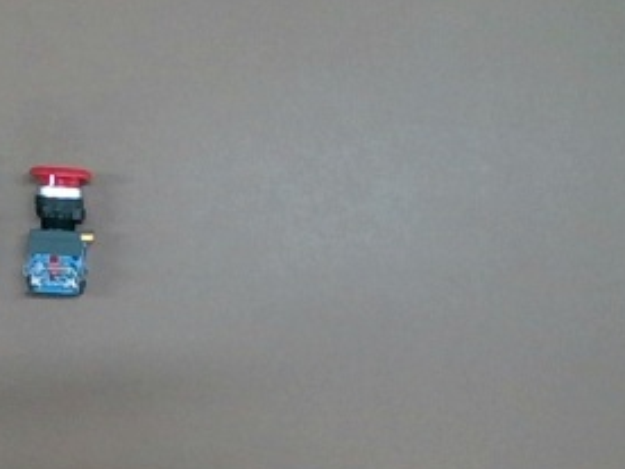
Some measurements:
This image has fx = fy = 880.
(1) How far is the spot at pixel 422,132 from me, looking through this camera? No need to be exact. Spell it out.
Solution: Twenty-three inches
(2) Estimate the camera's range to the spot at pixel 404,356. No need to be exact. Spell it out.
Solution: Twenty-three inches
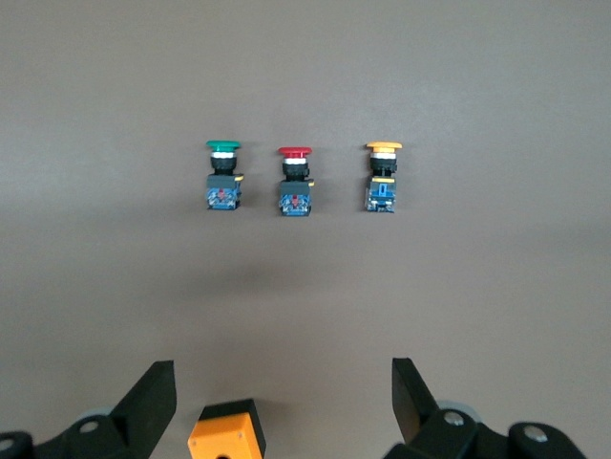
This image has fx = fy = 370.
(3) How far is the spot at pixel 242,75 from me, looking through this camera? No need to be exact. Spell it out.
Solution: Seventeen inches
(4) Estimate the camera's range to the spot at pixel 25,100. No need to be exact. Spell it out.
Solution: Seventeen inches
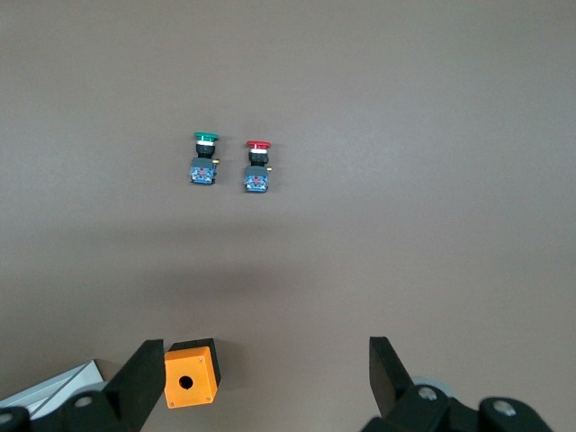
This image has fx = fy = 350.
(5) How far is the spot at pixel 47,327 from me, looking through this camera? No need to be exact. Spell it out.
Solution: Twenty-three inches
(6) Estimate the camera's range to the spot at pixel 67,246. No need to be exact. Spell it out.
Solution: Twenty-three inches
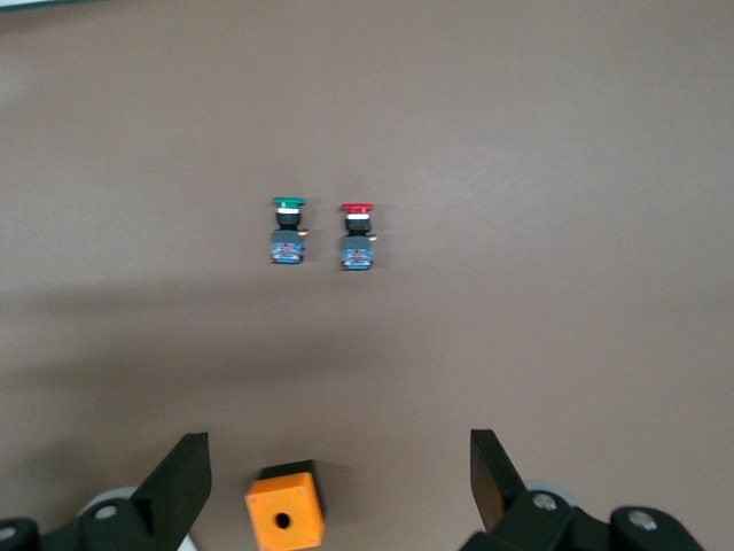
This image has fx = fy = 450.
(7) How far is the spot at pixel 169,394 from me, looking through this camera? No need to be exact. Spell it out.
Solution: Twenty-three inches
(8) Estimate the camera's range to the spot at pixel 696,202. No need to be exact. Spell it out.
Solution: Twenty inches
